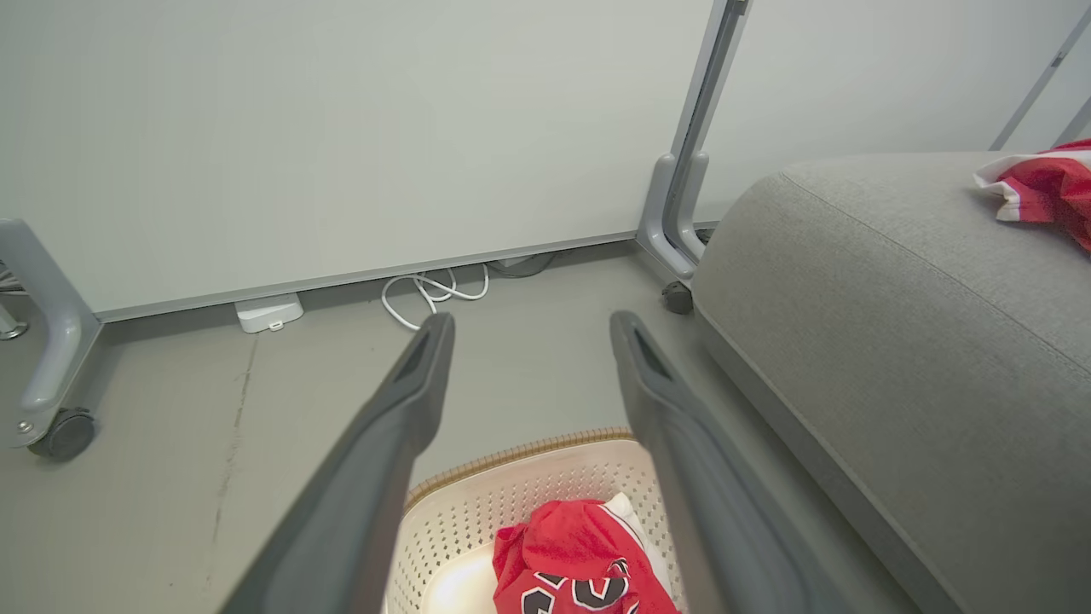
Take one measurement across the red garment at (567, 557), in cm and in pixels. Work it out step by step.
Real size ≈ 15.5 cm
Endpoints: (493, 557), (646, 557)
Apparent size = 646 − 493 = 153 px
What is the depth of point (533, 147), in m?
0.657
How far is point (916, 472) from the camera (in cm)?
36.3
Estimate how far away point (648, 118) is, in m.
0.703
